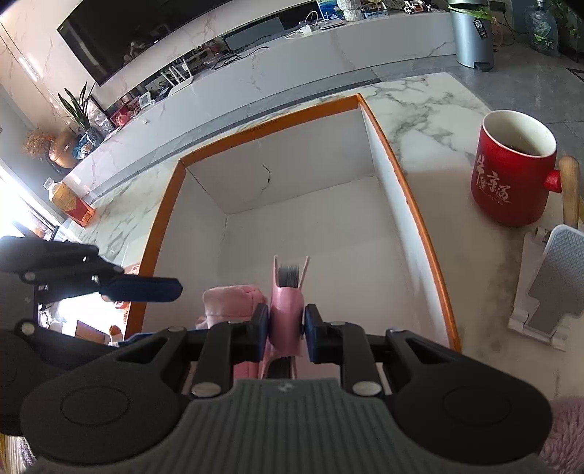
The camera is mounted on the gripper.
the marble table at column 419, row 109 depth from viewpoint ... 13.9 inches
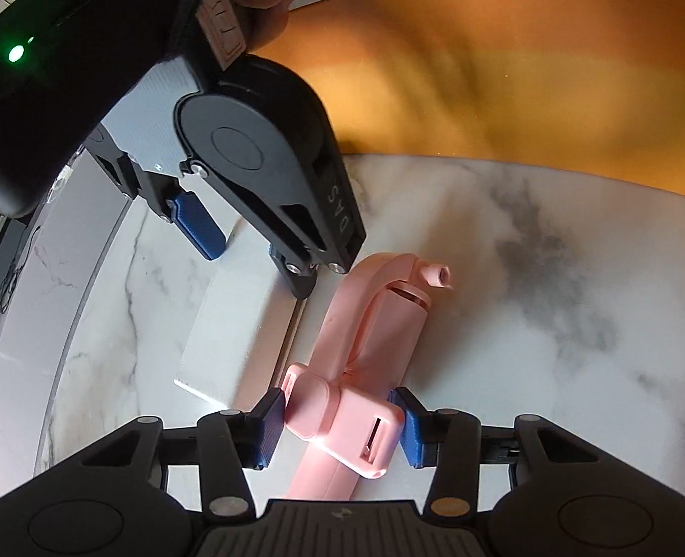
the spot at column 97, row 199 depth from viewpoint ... 48.0 inches
